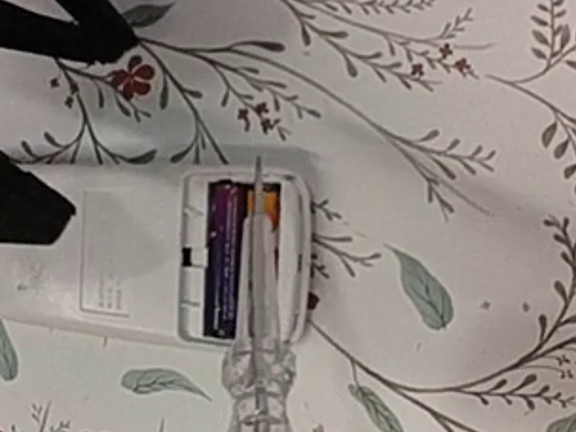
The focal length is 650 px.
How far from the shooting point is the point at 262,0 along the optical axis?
0.20 meters

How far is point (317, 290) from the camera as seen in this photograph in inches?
7.45

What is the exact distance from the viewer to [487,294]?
0.17 metres

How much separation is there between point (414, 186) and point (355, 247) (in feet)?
0.08

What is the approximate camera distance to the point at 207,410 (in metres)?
0.20

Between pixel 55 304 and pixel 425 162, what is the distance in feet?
0.40

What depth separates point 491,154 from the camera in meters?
0.17

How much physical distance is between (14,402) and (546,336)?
7.34 inches

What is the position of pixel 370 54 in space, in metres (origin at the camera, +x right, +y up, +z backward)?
(0.025, 0.047, -0.186)

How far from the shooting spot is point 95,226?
19.2 centimetres

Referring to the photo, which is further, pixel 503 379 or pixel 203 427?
pixel 203 427

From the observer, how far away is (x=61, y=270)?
195 mm

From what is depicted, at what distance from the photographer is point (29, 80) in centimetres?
22.3

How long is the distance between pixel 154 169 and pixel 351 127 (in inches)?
2.34

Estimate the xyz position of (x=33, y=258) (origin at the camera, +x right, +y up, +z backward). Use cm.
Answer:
(-8.3, -1.5, -19.9)

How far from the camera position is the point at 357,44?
187 mm

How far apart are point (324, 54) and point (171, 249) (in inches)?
2.89

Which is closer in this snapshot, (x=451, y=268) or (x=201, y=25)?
(x=451, y=268)

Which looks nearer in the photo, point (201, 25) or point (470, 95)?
point (470, 95)

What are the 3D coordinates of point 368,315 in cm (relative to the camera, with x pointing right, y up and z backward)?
(2.3, -2.9, -18.5)

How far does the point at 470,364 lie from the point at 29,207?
0.12 m
